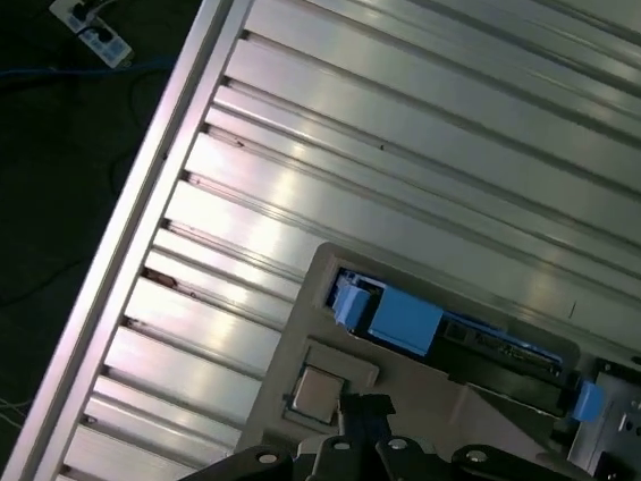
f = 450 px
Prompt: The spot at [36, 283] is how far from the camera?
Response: 46.4 in

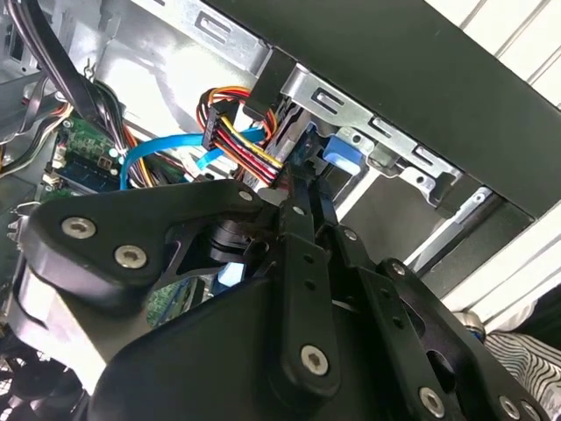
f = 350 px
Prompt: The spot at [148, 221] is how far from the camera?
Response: 3.2 in

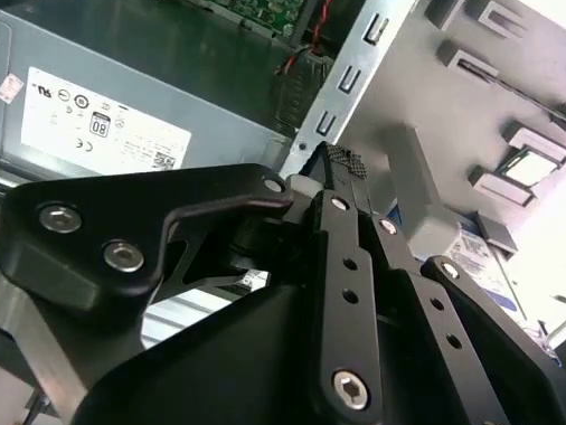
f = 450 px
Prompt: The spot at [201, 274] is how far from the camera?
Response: 4.2 in

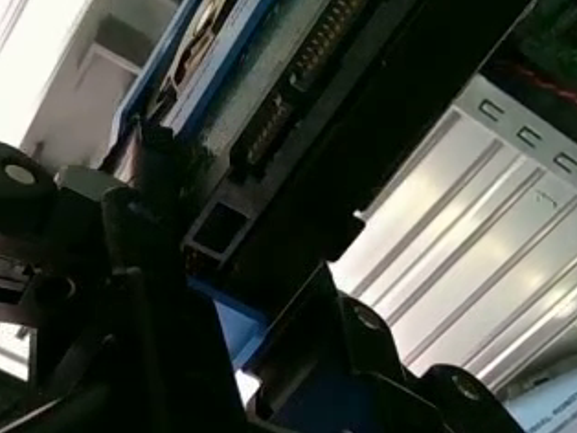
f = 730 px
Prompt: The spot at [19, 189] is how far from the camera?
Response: 4.0 in

